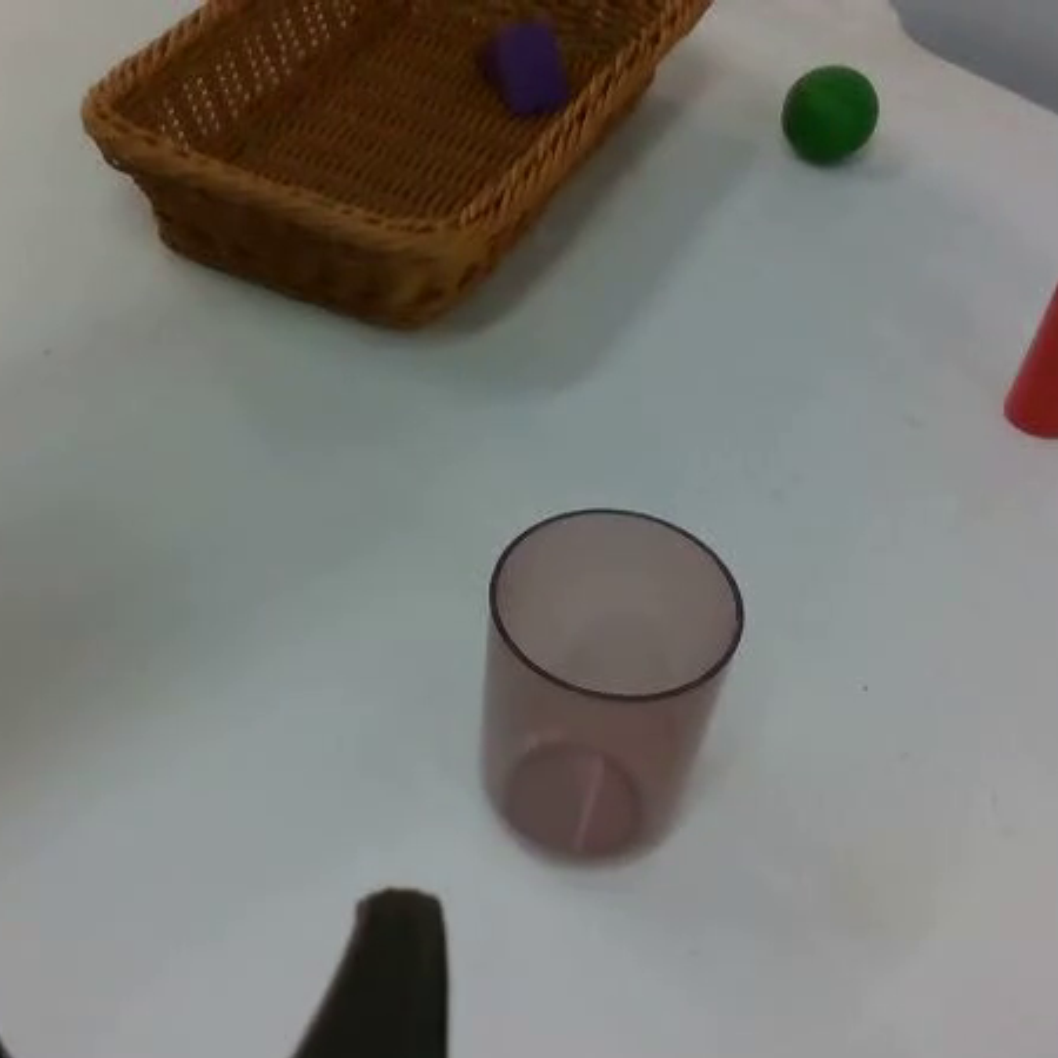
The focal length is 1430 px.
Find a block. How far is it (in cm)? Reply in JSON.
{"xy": [523, 57], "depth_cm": 71.7}
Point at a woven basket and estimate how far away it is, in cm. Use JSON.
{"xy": [323, 151], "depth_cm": 69.8}
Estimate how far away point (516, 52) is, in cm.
71.6
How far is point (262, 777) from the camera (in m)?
0.465
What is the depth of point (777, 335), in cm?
62.1
